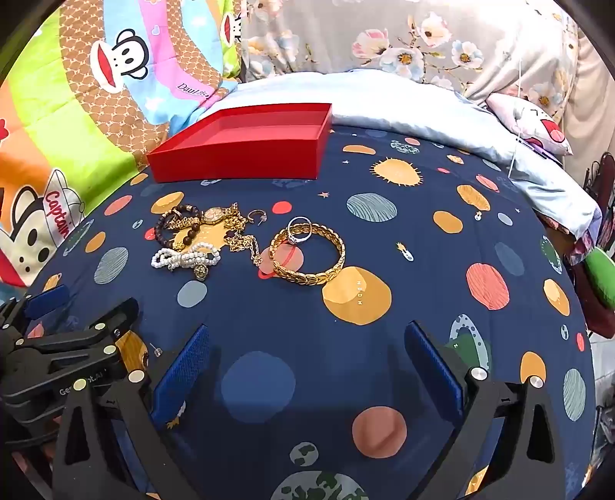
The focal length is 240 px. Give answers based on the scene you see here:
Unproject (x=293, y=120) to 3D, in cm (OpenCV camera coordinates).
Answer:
(-3.2, -27.3, 41.4)

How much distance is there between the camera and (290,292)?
0.520 feet

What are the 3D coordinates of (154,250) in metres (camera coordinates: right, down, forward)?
(-0.145, -0.008, 0.190)

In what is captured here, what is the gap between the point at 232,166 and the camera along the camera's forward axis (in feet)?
0.84

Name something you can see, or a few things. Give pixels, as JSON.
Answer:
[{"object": "gold bangle", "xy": [307, 254]}]

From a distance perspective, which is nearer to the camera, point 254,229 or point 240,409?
point 240,409

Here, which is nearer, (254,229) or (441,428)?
(441,428)

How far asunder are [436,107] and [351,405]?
2.832 feet

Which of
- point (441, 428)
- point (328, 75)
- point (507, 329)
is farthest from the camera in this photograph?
point (328, 75)

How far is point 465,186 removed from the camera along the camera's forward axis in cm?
26.6

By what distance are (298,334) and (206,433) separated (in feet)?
0.27

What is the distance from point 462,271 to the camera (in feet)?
0.54

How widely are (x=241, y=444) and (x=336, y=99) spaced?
2.111 feet

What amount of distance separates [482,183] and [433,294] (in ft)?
0.86

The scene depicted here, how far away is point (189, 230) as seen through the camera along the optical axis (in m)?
0.21

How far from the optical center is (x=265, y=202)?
0.763ft

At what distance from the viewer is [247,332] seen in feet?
0.45

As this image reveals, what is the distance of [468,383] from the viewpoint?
2.41 inches
